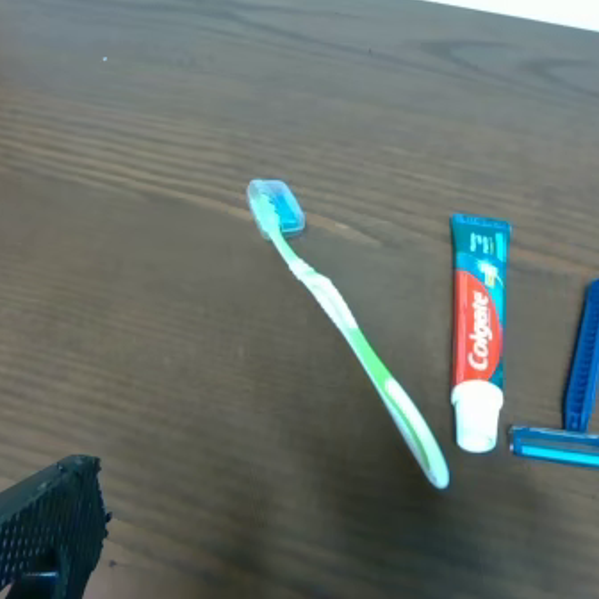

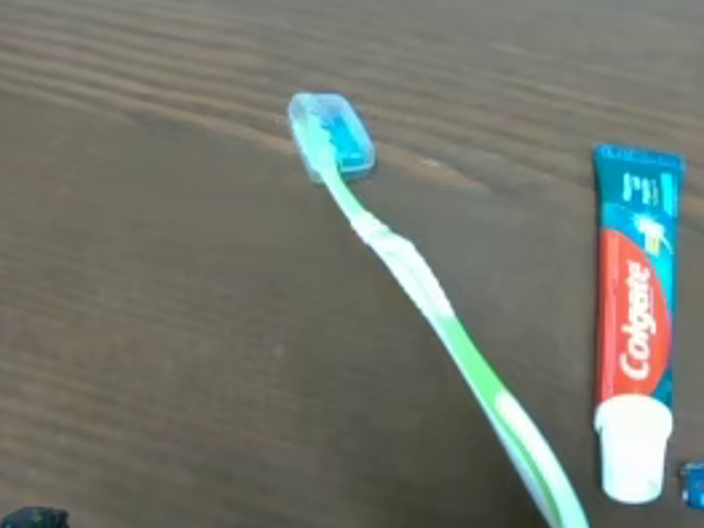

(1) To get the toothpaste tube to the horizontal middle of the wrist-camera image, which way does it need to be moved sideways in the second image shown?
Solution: left
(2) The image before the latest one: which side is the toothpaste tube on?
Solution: right
